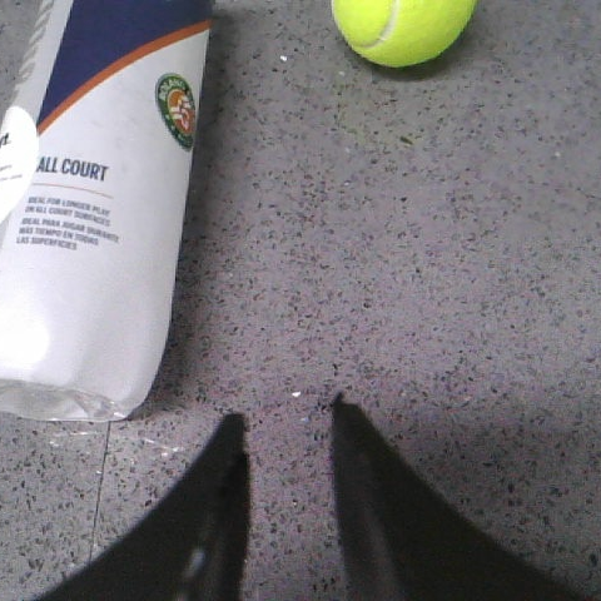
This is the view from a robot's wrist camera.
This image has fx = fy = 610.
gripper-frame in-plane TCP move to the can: 6.8 cm to the left / 2.2 cm up.
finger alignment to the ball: 5.1 cm to the right / 8.1 cm up.
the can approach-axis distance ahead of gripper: 10.0 cm.
